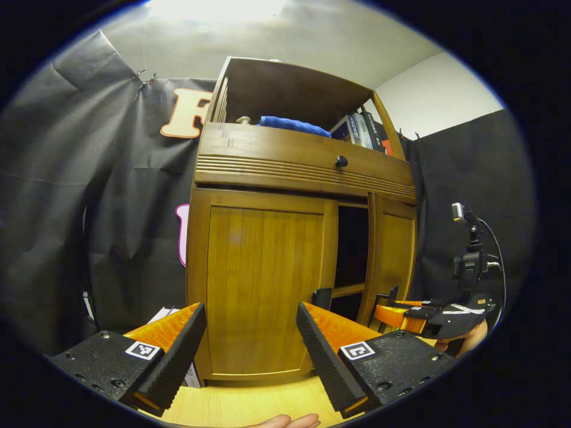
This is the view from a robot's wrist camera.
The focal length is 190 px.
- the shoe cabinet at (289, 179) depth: 341 mm
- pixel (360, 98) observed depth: 645 mm
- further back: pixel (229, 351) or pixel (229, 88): pixel (229, 88)
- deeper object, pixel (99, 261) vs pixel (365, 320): pixel (99, 261)
